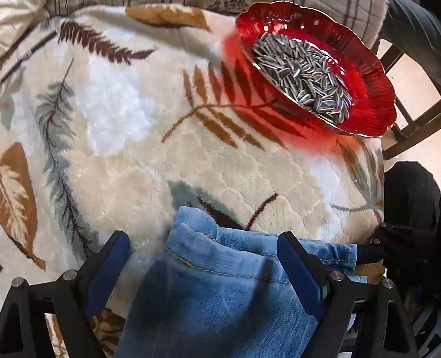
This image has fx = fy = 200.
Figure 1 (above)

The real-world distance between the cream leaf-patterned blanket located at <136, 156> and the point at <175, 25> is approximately 162 millimetres.
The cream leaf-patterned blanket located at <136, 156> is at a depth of 168 millimetres.
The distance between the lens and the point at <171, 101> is 183 millimetres.
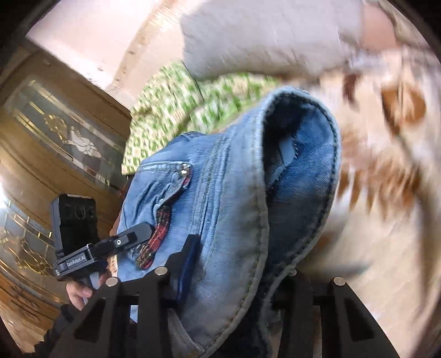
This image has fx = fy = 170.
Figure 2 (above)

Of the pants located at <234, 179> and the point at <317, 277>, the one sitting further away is the point at <317, 277>.
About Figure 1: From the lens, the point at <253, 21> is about 185 millimetres away.
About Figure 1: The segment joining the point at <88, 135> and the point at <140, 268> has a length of 135 millimetres.
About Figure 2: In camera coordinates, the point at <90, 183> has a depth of 833 millimetres.
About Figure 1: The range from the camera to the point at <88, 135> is 167 millimetres.
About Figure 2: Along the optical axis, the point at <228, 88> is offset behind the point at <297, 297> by 345 millimetres.
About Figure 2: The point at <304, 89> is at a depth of 274 millimetres.
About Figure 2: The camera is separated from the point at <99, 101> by 841 millimetres.
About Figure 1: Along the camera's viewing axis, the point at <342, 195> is 173 millimetres out.
